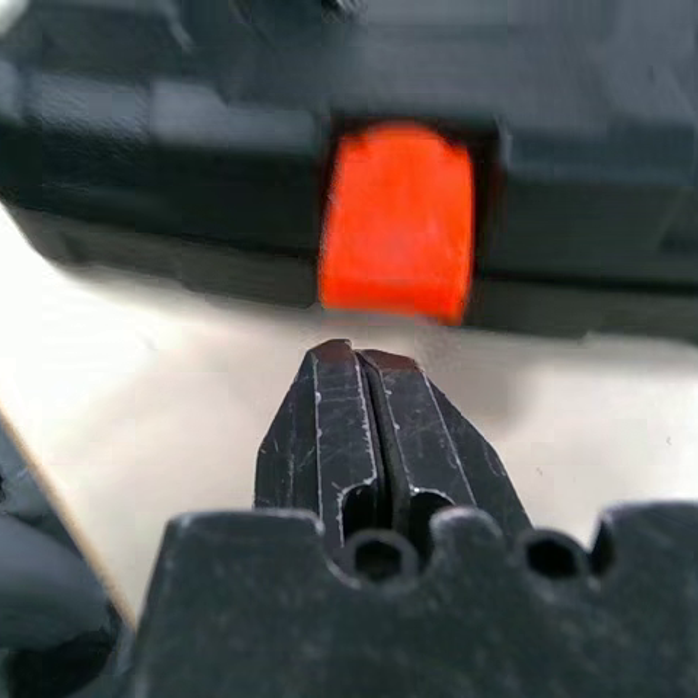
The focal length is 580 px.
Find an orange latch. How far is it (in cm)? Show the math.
Location: (397, 218)
Edge pixels: (389, 313), (414, 124)
Span in the image = sqrt((414 - 389)^2 + (313 - 124)^2) = 191 px
Real span ≈ 3.7 cm
Depth = focal length * real span / span in the image = 580 * 3.7 / 191 = 11.2 cm
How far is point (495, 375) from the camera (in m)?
0.15
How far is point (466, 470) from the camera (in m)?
0.07
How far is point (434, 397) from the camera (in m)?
0.08
